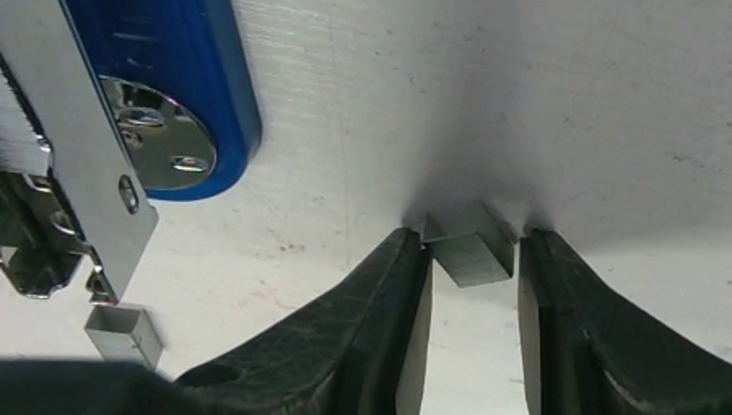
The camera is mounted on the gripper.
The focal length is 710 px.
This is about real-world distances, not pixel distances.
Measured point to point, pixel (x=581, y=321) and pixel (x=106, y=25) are 0.08 meters apart.
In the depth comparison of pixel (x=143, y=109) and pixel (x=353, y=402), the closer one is pixel (x=353, y=402).
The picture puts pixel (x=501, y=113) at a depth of 0.12 meters.
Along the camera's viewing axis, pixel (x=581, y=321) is 0.09 meters out.
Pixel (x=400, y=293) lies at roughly 0.11 meters from the camera.
